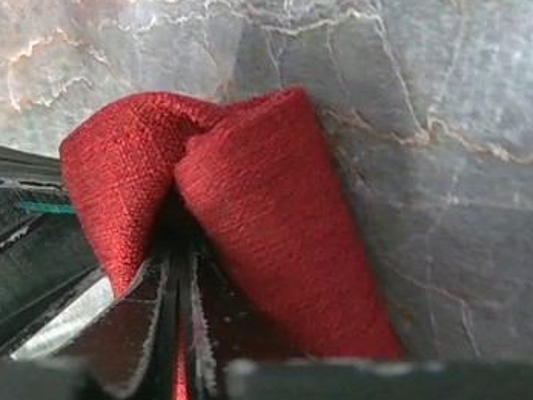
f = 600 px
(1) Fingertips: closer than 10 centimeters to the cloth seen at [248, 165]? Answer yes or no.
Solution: yes
